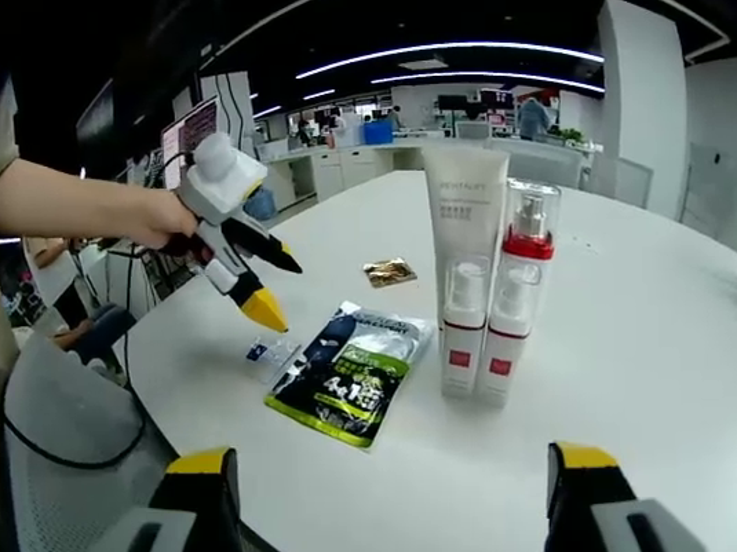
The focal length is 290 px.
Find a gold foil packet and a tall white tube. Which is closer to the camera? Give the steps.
Gold foil packet: at (390, 273), depth ≈ 41.3 cm
Tall white tube: at (462, 211), depth ≈ 18.8 cm
Comparison: 18.8 < 41.3
Closer to the camera: tall white tube
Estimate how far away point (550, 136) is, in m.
2.748
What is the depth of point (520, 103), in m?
3.321
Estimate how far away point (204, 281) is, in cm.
47.6
